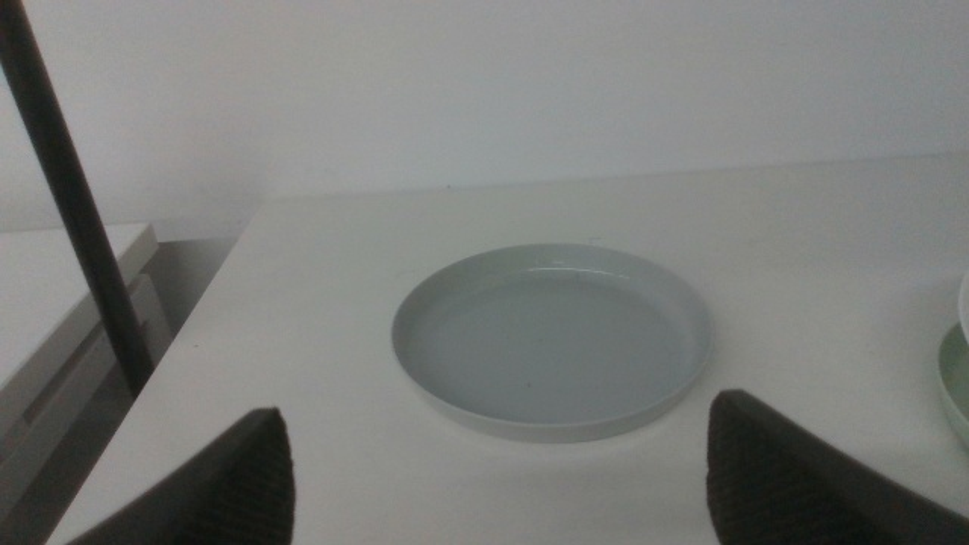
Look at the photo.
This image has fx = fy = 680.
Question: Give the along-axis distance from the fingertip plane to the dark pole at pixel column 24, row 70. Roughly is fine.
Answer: approx. 28 centimeters

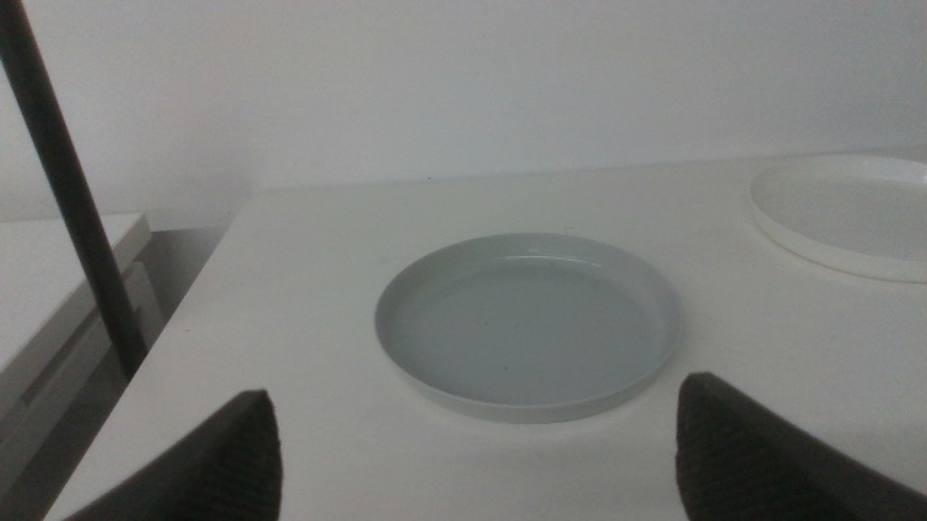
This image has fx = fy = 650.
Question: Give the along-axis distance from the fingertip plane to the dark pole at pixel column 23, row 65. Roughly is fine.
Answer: approx. 28 centimeters

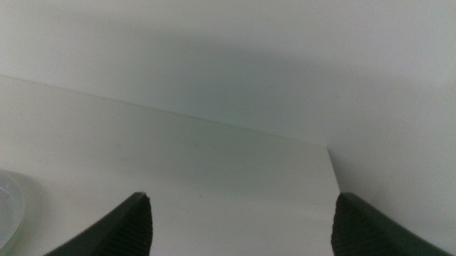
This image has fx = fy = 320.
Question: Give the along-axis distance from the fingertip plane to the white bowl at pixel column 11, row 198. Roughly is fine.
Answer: approx. 24 centimeters

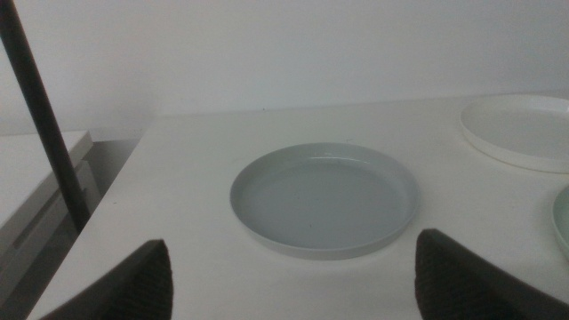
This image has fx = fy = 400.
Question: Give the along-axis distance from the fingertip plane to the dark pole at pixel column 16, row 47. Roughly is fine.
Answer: approx. 28 centimeters

